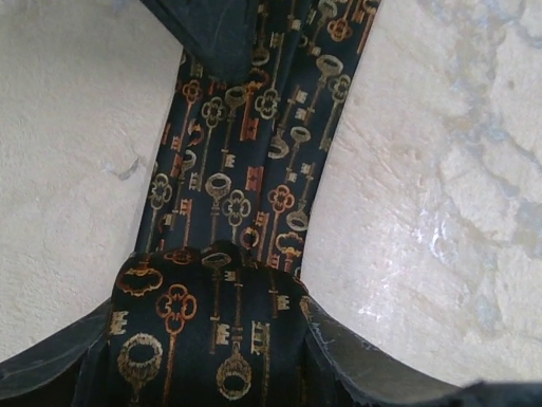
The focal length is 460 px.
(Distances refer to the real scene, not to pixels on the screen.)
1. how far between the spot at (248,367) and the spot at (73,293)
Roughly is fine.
About 9 cm.
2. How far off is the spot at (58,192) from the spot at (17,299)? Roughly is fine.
About 4 cm.
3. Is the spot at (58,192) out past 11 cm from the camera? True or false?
True.
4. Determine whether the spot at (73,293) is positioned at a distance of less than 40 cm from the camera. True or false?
True.
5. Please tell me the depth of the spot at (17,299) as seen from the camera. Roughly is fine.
About 16 cm.
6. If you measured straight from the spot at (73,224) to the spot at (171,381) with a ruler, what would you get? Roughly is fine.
About 9 cm.
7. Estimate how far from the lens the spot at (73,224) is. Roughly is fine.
About 17 cm.
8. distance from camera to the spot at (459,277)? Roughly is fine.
About 19 cm.
